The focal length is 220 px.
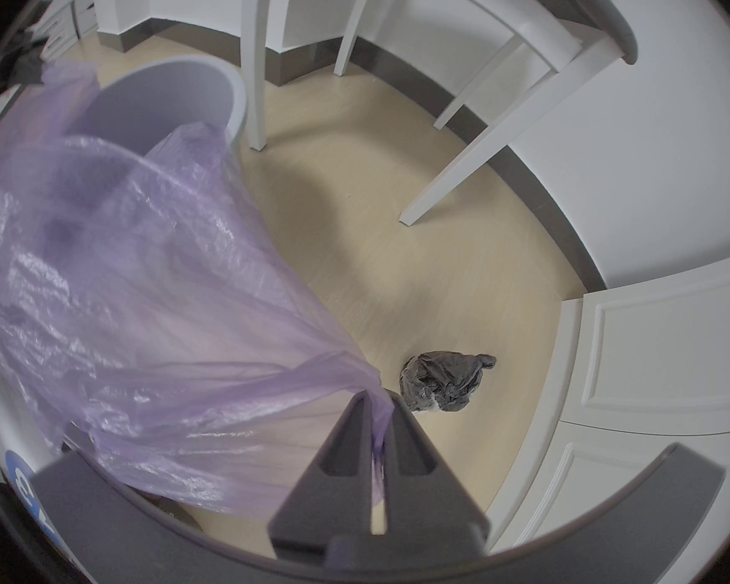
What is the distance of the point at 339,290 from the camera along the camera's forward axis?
363 mm

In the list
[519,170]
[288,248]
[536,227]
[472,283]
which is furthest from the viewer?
[536,227]

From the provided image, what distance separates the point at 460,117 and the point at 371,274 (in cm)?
54.8

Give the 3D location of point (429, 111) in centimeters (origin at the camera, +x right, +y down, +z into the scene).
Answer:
(19.1, -54.1, 51.1)

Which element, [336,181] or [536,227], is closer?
[336,181]

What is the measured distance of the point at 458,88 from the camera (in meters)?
0.407

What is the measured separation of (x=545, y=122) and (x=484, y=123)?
17.3 cm

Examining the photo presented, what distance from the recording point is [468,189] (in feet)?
1.648

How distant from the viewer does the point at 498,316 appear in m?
0.463

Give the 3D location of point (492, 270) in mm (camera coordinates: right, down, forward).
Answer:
(314, -50, 480)

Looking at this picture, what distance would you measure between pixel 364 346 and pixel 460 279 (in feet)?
0.824

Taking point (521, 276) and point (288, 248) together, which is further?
point (521, 276)

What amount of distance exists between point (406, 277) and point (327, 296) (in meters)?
0.152

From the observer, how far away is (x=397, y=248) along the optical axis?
1.335 feet

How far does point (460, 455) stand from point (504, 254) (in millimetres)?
504

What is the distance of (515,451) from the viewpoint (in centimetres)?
43.3

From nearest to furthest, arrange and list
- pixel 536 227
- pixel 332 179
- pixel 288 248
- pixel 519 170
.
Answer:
1. pixel 288 248
2. pixel 332 179
3. pixel 519 170
4. pixel 536 227

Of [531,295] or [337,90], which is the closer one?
[337,90]

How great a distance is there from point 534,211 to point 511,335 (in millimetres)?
452

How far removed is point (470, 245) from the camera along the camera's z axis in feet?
1.534

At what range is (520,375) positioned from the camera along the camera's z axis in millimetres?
464

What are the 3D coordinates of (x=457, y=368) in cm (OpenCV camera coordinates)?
(10.4, 8.7, 22.6)

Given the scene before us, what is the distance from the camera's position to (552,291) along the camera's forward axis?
56.0cm
